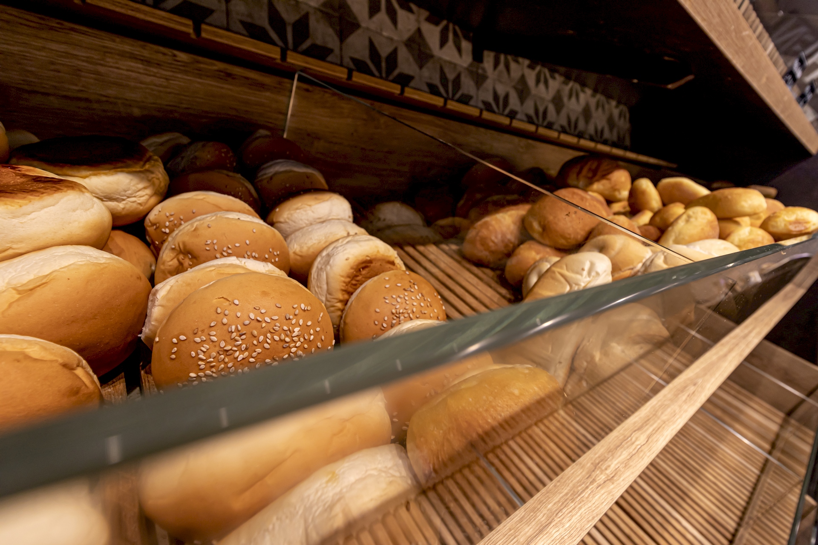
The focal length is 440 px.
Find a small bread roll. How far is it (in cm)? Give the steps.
Location: (104, 171)
Opposite edges: (19, 147), (164, 191)
Apparent size = sqrt((164 - 19)**2 + (191 - 147)**2) = 152 px
Real size ~ 12.5 cm
Distance = focal length * real size / apparent size = 440 * 12.5 / 152 = 36.2 cm
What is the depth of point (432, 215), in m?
0.530
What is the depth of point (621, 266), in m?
0.376
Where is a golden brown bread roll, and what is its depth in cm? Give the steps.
Location: (691, 227)
Opposite edges: (659, 239), (715, 217)
Apparent size = sqrt((715 - 659)**2 + (239 - 217)**2) = 60 px
Real size ~ 7.6 cm
Distance = focal length * real size / apparent size = 440 * 7.6 / 60 = 55.7 cm
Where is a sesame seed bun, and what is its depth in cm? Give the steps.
Location: (240, 319)
Opposite edges: (154, 352), (322, 306)
Apparent size = sqrt((322 - 154)**2 + (352 - 306)**2) = 174 px
Real size ~ 11.1 cm
Distance = focal length * real size / apparent size = 440 * 11.1 / 174 = 28.1 cm
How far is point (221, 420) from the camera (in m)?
0.120
